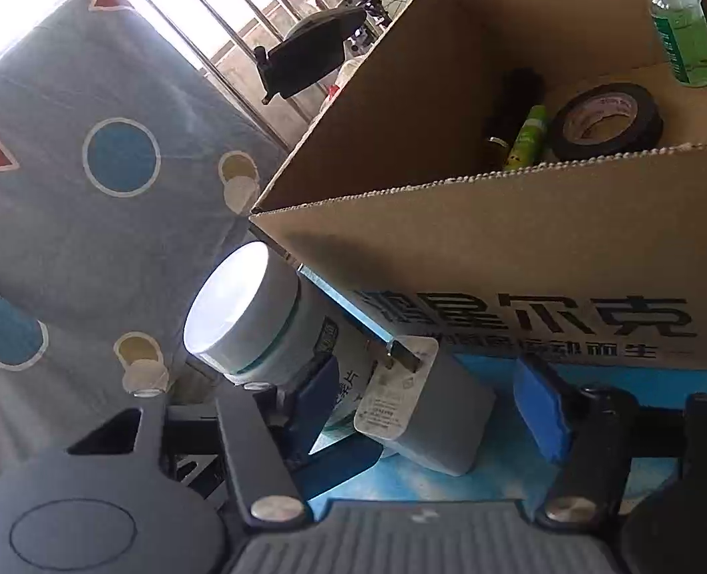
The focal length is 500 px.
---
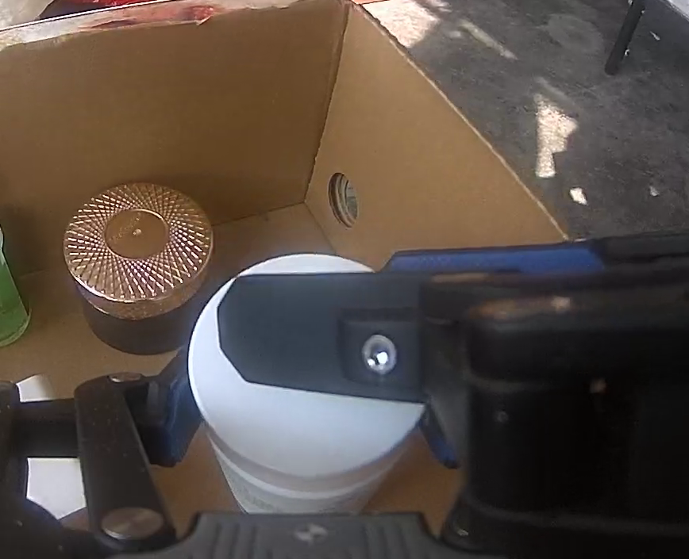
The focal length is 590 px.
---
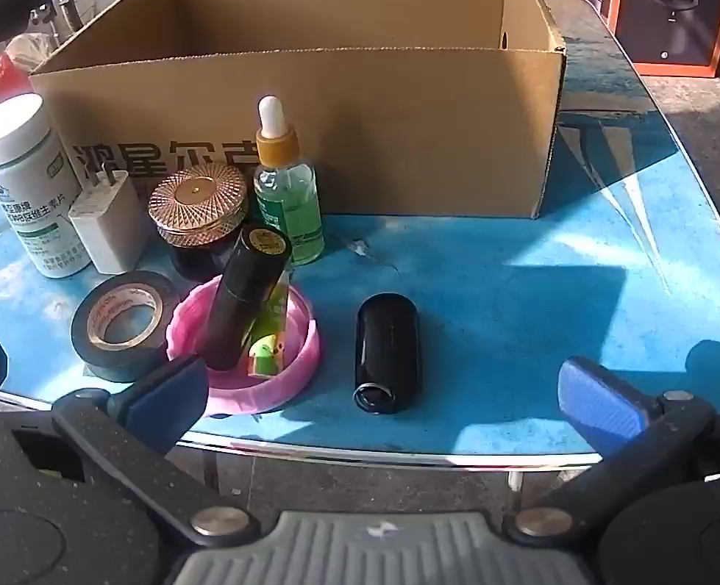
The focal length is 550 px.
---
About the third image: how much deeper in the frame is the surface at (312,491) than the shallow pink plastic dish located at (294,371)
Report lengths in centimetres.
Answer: Approximately 44.8 centimeters.
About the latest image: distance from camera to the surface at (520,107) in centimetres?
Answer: About 26.3 centimeters from the camera.
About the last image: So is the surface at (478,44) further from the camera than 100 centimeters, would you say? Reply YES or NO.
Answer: NO.
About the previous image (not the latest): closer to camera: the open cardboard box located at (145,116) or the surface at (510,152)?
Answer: The open cardboard box located at (145,116) is nearer the lens.
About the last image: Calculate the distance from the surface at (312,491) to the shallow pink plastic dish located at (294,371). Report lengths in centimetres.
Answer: 50.4 centimeters
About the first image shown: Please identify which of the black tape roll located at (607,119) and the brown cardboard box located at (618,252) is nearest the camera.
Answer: The brown cardboard box is nearer.
